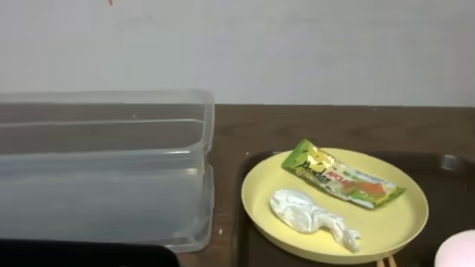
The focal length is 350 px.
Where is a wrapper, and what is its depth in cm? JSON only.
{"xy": [343, 177], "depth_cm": 40.2}
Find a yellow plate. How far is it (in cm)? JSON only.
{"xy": [393, 223], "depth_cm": 35.1}
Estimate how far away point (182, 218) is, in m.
0.35
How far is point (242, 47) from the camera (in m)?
0.56
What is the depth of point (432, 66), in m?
0.59
